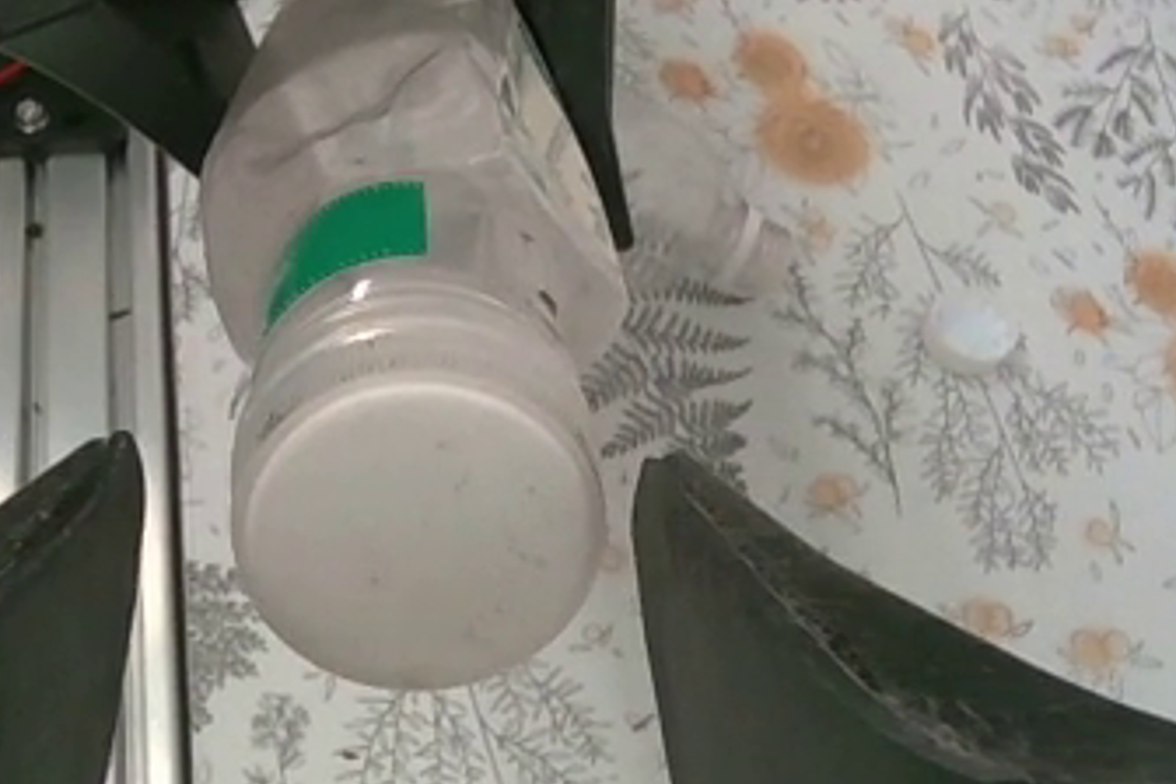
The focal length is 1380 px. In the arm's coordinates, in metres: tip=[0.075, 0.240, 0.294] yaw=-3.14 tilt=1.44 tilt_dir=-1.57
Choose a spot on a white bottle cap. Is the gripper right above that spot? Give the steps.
White bottle cap: at (418, 498)
Going straight down, the gripper lands at: (386, 479)
Gap right in the picture ~ 0.003 m
Gap up in the picture ~ -0.005 m
Picture right, in the arm's axes = (cos(yaw), sin(yaw)) = (cos(-3.14), sin(-3.14)) = (-1.000, -0.002)
Picture up, in the arm's axes = (-sin(yaw), cos(yaw)) = (0.002, -1.000)
Move = gap right * picture right + gap up * picture up = 0.003 * (-1.000, -0.002) + (-0.005) * (0.002, -1.000) = (-0.003, 0.005) m
Goal = tip + move = (0.075, 0.240) + (-0.003, 0.005) = (0.072, 0.245) m
Length of the move = sqrt((-0.003)**2 + 0.005**2) = 0.006 m
Lined up (within 0.02 m)? 0.006 < 0.02, so yes
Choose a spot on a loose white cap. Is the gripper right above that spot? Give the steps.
Loose white cap: at (978, 334)
Going straight down, the gripper lands at: (386, 479)
Gap right in the picture ~ 0.224 m
Gap up in the picture ~ 0.195 m
Picture right, in the arm's axes = (cos(yaw), sin(yaw)) = (cos(-3.14), sin(-3.14)) = (-1.000, -0.002)
Picture up, in the arm's axes = (-sin(yaw), cos(yaw)) = (0.002, -1.000)
Move = gap right * picture right + gap up * picture up = 0.224 * (-1.000, -0.002) + 0.195 * (0.002, -1.000) = (-0.224, -0.195) m
Goal = tip + move = (0.075, 0.240) + (-0.224, -0.195) = (-0.149, 0.045) m
Length of the move = sqrt((-0.224)**2 + (-0.195)**2) = 0.297 m
Lined up (within 0.02 m)? 0.297 >= 0.02, so no
